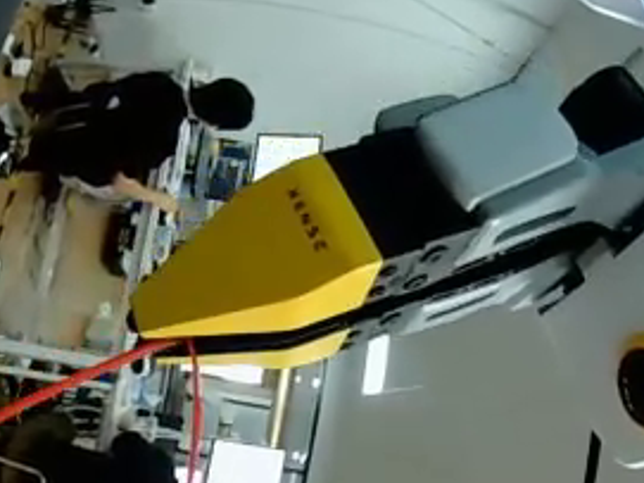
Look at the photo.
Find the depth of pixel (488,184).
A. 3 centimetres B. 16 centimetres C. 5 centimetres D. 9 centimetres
D.
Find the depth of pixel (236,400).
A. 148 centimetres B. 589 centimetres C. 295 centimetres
B.
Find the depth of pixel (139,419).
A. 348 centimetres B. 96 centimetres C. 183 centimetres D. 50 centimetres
C.
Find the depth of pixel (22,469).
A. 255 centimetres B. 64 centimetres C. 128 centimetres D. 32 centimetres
C.
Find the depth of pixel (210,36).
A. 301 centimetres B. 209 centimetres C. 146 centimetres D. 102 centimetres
A.
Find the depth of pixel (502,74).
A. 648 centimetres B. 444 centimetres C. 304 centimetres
C.
